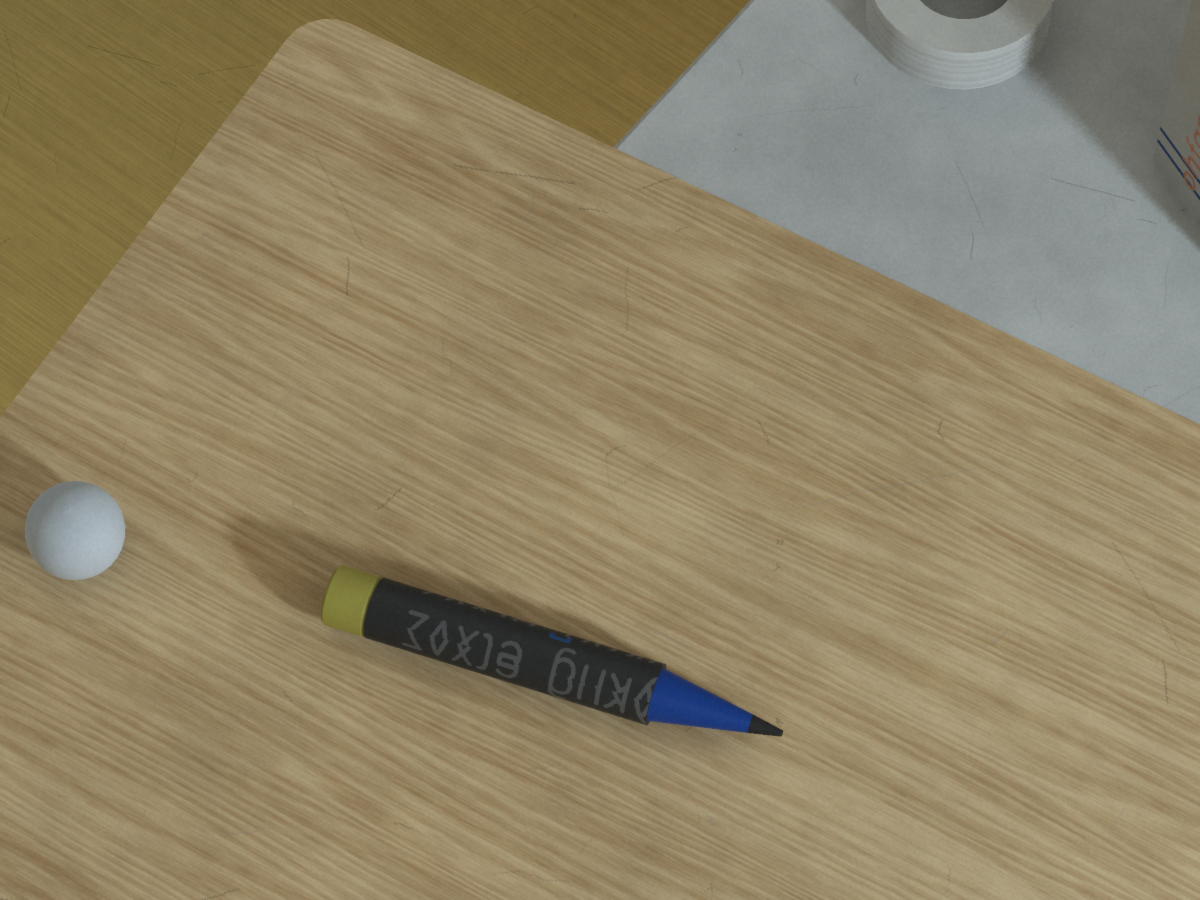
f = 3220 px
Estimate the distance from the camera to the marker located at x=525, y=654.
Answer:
The marker located at x=525, y=654 sits about 0.878 m away.
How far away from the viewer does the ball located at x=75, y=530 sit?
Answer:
Looks like 0.888 m.
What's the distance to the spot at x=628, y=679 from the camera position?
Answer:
It's about 0.874 m away.
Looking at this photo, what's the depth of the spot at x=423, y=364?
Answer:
Roughly 0.942 m from the viewpoint.
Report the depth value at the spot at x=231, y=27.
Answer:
It's about 2.080 m away.
